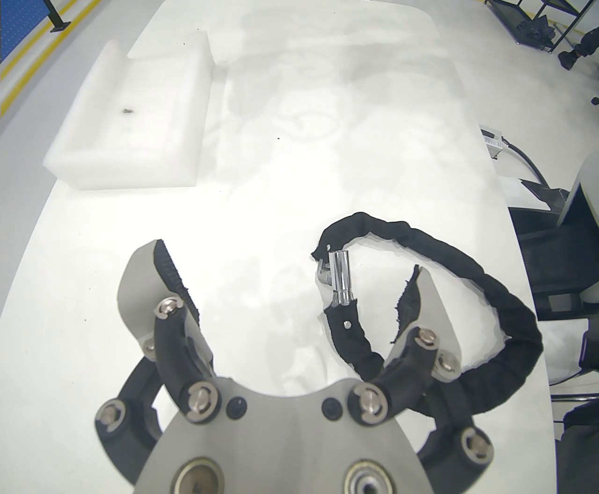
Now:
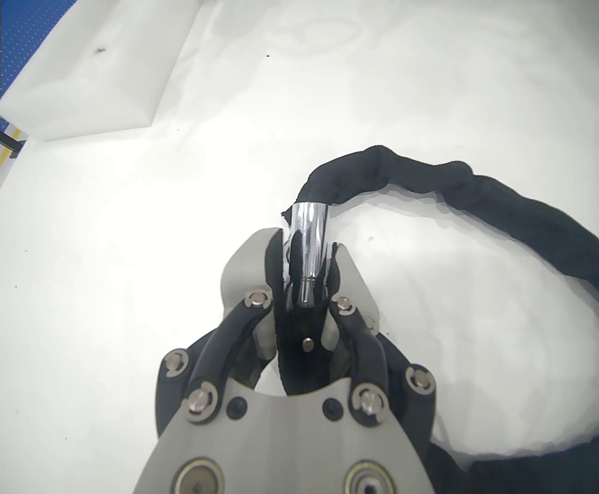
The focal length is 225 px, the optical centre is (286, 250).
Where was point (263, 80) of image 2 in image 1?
[278, 157]
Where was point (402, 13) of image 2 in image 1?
[363, 112]
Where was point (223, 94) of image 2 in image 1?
[250, 165]
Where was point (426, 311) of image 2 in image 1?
[394, 301]
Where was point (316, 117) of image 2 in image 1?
[319, 187]
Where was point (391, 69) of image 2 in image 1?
[360, 156]
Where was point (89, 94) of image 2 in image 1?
[153, 164]
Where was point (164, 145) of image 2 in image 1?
[211, 202]
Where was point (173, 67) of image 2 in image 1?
[202, 137]
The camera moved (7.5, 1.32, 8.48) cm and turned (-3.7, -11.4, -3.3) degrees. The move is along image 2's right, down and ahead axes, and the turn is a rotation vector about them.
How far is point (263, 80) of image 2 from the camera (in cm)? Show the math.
Same point in image 1: (278, 157)
Lens distortion: too large to triangulate
Depth by eye ≈ 19.5 cm
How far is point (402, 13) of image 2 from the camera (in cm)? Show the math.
Same point in image 1: (363, 112)
Lens distortion: too large to triangulate
Depth by eye ≈ 19.5 cm
